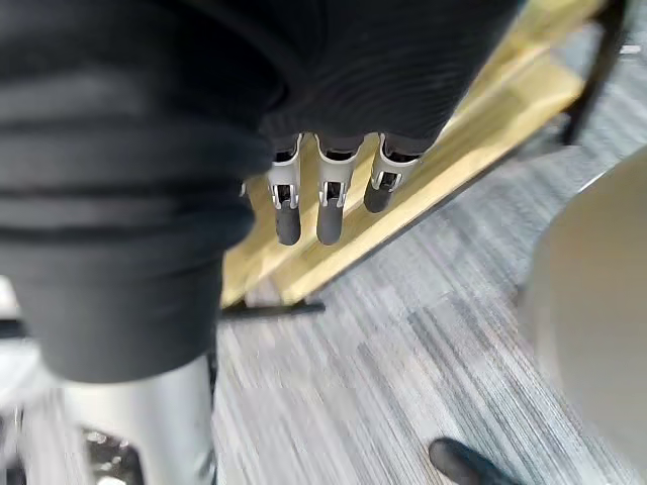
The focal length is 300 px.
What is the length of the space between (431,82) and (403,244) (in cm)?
55.3

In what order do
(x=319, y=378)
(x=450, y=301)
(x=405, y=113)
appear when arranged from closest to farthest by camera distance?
1. (x=405, y=113)
2. (x=450, y=301)
3. (x=319, y=378)

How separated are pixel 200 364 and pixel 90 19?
5.9cm

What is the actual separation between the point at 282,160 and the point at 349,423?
636 millimetres

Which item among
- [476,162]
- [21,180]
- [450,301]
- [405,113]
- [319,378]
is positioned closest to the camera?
[21,180]

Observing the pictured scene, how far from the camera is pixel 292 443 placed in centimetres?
68.8

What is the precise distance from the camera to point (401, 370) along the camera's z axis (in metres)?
0.580

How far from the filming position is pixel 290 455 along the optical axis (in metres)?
0.689

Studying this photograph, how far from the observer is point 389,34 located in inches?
2.11

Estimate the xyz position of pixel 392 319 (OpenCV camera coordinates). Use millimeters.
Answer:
(152, 129, 596)

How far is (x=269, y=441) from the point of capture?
72.1 centimetres

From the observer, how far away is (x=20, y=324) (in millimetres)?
246

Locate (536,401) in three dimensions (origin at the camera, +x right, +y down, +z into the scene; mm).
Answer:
(347, 233, 476)

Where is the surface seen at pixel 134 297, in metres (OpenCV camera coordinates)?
(-0.030, 0.007, 0.051)

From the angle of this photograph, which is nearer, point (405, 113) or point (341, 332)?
point (405, 113)

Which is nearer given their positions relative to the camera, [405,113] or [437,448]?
[405,113]

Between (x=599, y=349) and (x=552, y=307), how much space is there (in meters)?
0.032

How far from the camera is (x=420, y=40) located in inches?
2.18

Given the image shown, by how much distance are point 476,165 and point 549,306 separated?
32.8 cm

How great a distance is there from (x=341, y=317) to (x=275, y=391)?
0.252 meters

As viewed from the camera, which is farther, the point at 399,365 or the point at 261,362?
the point at 261,362

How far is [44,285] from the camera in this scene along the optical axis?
4.7 centimetres

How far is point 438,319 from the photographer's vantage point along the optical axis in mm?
556
